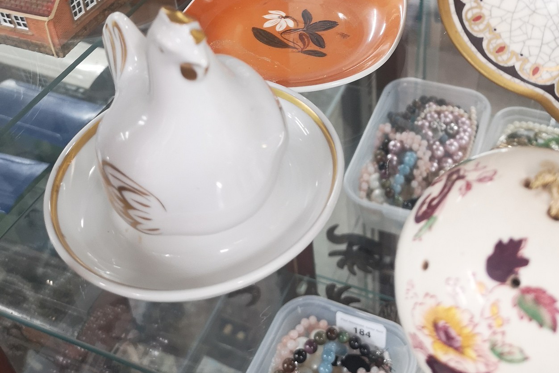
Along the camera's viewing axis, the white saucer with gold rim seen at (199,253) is 44.4 centimeters out.
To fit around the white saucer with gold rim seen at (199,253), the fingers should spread 13.5 centimeters.
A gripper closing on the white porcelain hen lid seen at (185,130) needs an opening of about 8.1 centimeters.
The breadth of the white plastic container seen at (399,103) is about 8.9 centimeters.
